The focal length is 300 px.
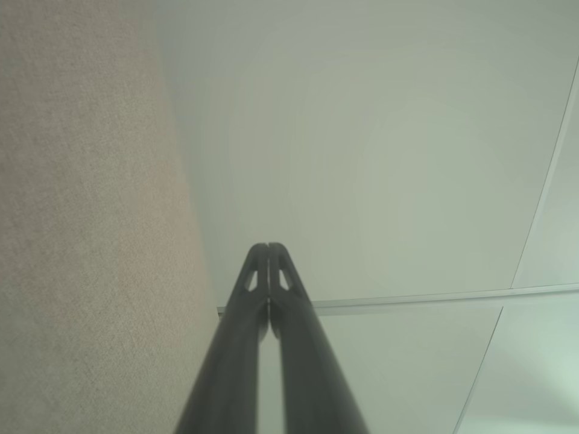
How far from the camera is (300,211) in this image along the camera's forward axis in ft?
2.83

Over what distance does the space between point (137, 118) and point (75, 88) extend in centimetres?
9.5

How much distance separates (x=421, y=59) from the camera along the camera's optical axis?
2.276 ft

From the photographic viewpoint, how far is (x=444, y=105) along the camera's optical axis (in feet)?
2.41

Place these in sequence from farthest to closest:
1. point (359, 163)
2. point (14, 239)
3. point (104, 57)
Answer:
point (359, 163)
point (104, 57)
point (14, 239)

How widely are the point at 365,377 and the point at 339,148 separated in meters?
0.92

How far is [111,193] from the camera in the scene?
23.6 cm

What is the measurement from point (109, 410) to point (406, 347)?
3.605 ft

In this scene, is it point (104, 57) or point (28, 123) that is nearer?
point (28, 123)

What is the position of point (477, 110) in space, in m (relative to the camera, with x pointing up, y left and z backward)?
(0.257, -0.453, -0.736)

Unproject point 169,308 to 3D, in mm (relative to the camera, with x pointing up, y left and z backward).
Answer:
(-105, 137, -324)

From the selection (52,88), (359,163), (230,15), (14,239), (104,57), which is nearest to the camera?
(14,239)

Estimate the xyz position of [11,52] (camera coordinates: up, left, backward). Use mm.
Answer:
(93, 156, -152)

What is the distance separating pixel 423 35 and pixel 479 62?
0.476ft

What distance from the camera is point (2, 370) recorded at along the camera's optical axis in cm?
13.3

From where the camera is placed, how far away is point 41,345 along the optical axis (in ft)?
0.52

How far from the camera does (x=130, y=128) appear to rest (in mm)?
279

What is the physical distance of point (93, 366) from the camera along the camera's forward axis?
0.20 m

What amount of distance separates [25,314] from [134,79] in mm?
250

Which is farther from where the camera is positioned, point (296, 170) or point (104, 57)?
point (296, 170)

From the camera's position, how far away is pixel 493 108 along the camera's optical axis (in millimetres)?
732

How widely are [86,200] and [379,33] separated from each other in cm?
70.8

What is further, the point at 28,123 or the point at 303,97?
the point at 303,97
